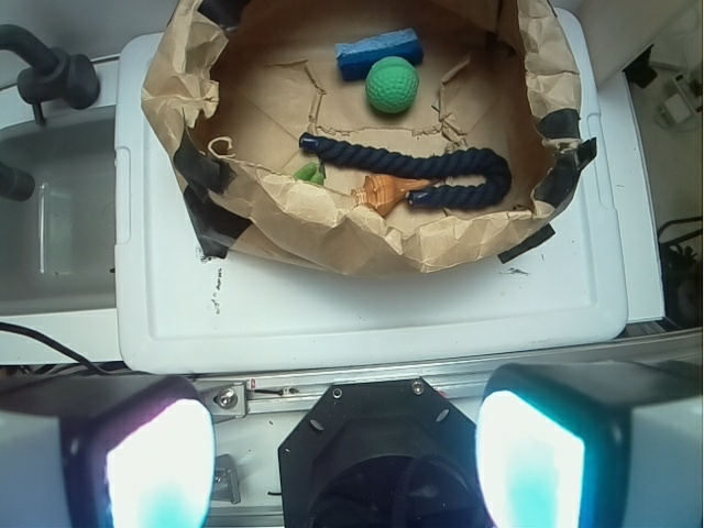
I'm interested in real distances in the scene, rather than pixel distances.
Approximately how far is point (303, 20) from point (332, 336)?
26.1cm

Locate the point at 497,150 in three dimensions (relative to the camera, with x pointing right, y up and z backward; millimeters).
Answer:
(133, 97, -290)

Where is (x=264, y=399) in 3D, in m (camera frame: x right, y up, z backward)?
(-0.058, -0.108, -0.299)

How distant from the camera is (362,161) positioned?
0.286m

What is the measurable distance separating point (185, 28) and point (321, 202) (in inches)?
5.45

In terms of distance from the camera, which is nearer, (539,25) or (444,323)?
(539,25)

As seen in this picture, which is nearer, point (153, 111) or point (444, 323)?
point (153, 111)

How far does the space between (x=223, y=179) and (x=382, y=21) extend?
224 mm

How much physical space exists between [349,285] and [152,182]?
0.618 ft

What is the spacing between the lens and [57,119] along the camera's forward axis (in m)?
0.333

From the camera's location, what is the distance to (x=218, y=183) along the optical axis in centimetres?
17.9

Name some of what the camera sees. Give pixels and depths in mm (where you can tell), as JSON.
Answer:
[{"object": "white plastic lid", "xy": [363, 315], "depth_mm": 292}, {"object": "clear plastic bin", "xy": [56, 231]}, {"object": "black hexagonal base plate", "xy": [374, 441]}, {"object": "small white plug", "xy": [672, 105]}]

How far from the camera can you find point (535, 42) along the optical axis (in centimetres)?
19.7

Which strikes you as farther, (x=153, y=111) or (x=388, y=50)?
(x=388, y=50)

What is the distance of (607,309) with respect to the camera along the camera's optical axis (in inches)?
11.37

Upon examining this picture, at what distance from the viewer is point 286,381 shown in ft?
0.971

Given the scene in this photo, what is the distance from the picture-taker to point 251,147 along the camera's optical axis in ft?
0.980

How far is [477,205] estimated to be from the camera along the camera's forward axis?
281 mm
